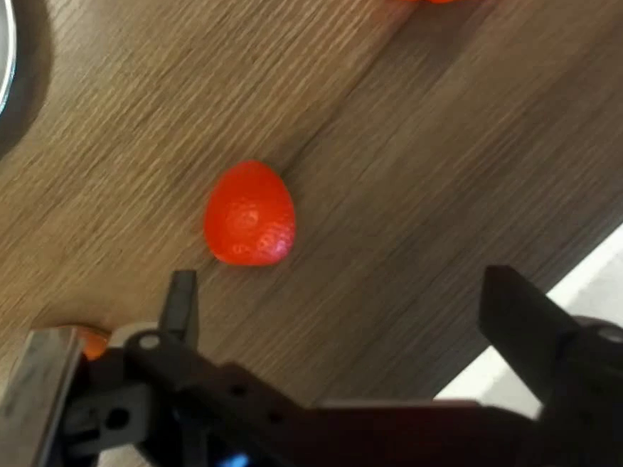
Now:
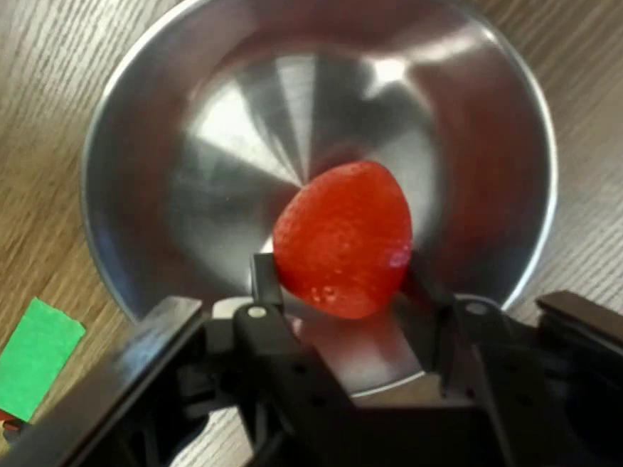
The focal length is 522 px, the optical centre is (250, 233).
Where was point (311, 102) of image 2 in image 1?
out of view
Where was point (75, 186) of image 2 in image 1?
out of view
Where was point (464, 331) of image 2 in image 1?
on the gripper
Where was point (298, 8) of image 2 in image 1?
out of view
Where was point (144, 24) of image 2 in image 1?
out of view
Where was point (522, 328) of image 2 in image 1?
on the gripper
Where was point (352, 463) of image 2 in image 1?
on the gripper
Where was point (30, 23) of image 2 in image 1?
out of view
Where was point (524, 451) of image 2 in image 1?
on the gripper
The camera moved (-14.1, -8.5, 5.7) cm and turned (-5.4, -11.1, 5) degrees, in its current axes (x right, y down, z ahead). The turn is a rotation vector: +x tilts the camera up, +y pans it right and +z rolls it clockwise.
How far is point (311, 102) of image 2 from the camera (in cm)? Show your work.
In image 1: out of view, so can't triangulate
Estimated depth ~ 16.3 cm
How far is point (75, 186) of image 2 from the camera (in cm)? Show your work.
In image 1: out of view, so can't triangulate
Estimated depth ~ 18.2 cm
